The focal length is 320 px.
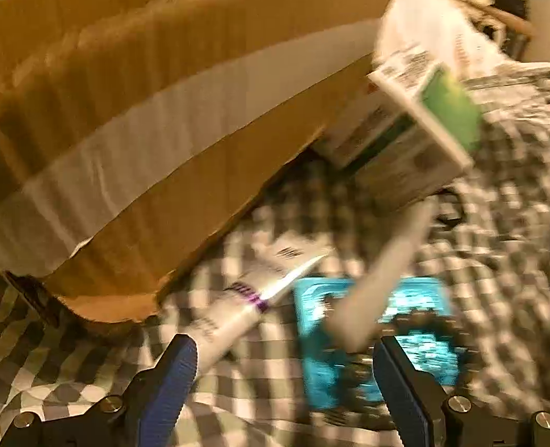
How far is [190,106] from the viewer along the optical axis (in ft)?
0.338

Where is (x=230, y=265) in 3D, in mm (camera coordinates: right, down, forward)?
(-26, 25, 188)

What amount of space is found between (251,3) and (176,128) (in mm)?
51

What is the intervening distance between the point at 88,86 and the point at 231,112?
2.60 inches

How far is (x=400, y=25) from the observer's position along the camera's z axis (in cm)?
42.7

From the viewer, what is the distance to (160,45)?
0.249ft

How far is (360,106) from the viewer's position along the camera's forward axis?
0.192m

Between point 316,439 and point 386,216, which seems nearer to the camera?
point 316,439

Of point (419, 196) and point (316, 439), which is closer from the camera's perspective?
point (316, 439)

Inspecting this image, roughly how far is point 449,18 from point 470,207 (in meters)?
0.494

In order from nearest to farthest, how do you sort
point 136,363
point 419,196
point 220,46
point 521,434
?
point 521,434 → point 220,46 → point 136,363 → point 419,196

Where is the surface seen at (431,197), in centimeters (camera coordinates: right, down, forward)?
(11.9, -2.1, 22.6)

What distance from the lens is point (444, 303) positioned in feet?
0.558

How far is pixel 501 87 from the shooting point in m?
0.310

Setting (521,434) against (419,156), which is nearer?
(521,434)

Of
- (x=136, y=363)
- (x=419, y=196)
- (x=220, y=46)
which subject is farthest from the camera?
(x=419, y=196)

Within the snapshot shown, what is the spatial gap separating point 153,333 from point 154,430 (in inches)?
3.66

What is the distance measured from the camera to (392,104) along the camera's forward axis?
17.6 centimetres

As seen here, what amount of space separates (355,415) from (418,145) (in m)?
0.156

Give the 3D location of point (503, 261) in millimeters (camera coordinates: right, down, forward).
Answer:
(168, 25, 194)

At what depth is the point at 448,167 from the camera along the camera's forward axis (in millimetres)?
177

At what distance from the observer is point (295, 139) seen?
7.51 inches

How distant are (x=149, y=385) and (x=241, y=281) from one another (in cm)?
9.7
